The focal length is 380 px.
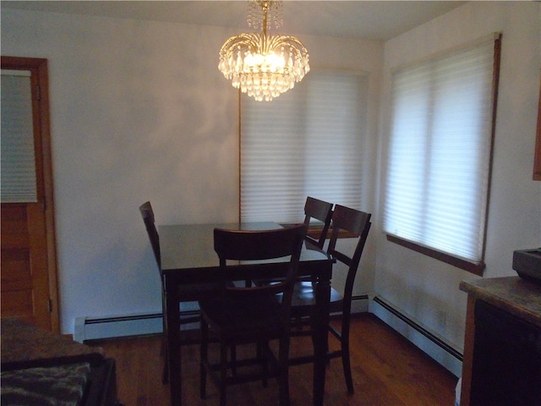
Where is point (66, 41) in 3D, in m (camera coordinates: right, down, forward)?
(-1.41, -1.12, 2.65)

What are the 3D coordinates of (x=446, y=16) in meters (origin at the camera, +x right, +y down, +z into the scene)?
(1.16, -1.23, 2.52)

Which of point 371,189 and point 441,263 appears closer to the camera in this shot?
point 441,263

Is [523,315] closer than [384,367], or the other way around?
[523,315]

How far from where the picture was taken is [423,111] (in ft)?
8.96

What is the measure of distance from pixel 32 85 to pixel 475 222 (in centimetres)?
304

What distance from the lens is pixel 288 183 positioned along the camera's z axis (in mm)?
3158

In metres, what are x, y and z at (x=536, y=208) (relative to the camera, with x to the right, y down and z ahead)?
(1.34, 0.03, 1.92)

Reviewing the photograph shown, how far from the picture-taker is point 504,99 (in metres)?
2.08

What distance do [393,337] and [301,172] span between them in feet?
4.89

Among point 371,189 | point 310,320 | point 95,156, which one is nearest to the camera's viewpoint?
point 310,320

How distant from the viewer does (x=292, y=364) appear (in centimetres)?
206

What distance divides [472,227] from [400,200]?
29.8 inches

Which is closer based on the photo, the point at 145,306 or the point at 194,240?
the point at 194,240

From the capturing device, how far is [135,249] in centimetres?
291

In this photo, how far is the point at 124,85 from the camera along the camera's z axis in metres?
2.77

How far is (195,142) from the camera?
2922 mm

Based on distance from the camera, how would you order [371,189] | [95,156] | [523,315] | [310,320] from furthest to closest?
[371,189] → [95,156] → [310,320] → [523,315]

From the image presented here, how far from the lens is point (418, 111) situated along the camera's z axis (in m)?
2.79

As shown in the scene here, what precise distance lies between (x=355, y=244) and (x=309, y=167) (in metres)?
0.80

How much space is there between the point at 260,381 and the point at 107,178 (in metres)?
1.77

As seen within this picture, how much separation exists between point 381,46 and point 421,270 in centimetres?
187

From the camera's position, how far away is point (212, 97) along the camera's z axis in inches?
115
